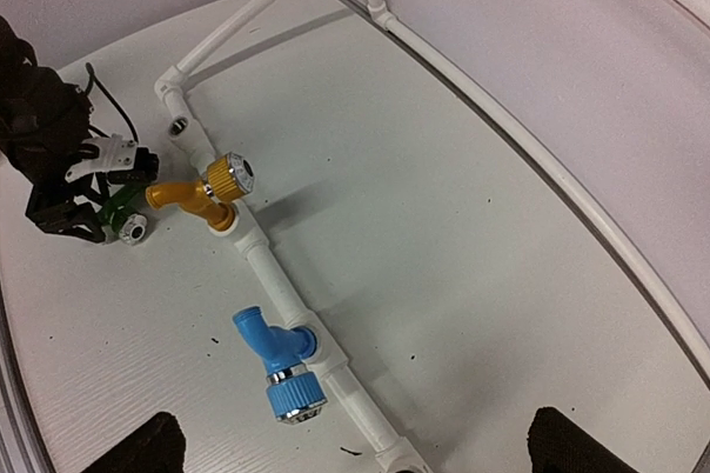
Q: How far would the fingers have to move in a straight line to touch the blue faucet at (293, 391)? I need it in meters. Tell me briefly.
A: approx 0.175 m
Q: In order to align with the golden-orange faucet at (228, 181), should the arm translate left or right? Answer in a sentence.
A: I'm going with left.
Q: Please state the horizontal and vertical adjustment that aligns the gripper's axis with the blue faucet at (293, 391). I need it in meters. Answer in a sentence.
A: Move 0.045 m left and 0.120 m down.
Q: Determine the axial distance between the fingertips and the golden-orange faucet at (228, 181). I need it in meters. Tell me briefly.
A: Around 0.237 m forward.
